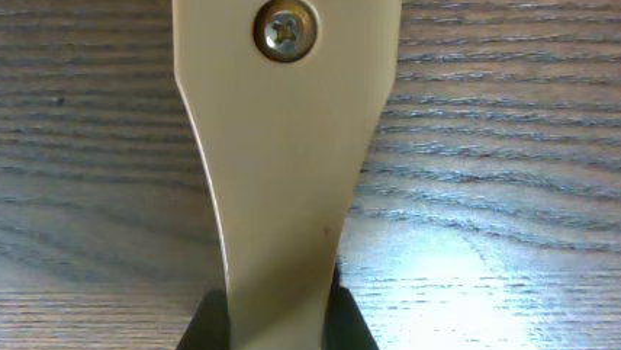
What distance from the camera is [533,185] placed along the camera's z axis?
0.097 metres

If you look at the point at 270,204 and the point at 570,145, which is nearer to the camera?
the point at 270,204

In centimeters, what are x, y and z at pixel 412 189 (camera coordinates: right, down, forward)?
(2.0, 0.3, 9.7)

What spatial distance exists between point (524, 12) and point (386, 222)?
4.7cm

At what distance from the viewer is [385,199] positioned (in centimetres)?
9.7

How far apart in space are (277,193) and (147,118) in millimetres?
34

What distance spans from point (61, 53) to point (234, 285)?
0.055 m

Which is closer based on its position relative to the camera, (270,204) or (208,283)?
(270,204)

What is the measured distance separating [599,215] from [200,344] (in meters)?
0.082

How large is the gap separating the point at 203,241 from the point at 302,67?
47 mm

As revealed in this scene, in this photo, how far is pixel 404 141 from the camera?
94mm

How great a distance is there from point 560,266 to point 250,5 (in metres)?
0.083

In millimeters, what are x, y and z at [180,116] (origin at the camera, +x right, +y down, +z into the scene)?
(-25, -11, 90)

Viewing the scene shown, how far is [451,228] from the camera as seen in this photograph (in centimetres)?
9.9

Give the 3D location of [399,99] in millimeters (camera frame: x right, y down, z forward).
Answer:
(17, -14, 91)

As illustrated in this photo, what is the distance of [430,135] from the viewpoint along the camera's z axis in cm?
9.3

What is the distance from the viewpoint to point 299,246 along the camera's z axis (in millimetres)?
78

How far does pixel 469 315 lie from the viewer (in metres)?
0.105

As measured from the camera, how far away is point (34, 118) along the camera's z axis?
3.47 inches

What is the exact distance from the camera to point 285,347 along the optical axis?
0.084m
